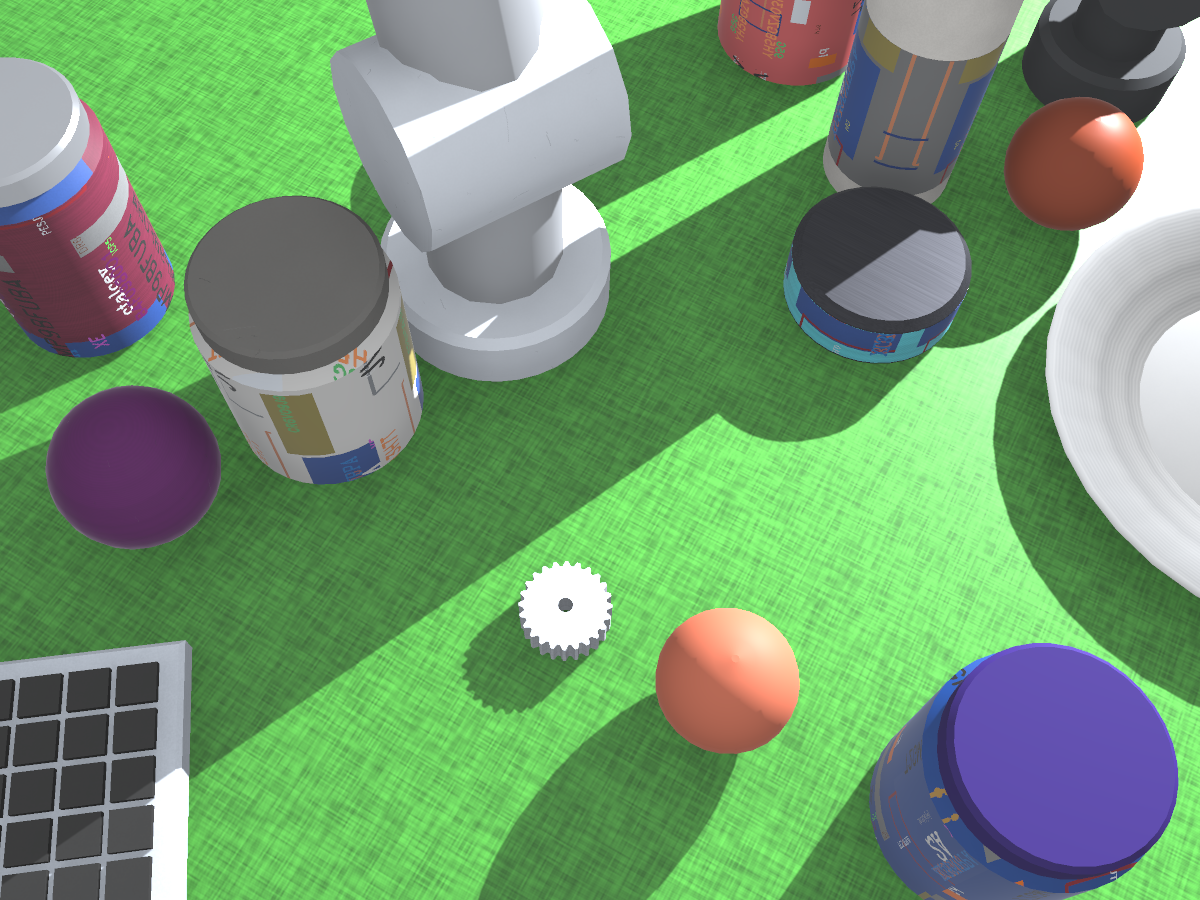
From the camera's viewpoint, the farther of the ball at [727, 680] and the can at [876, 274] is the can.
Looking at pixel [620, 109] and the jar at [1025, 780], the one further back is pixel [620, 109].
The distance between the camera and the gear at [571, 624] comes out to 0.49 metres.
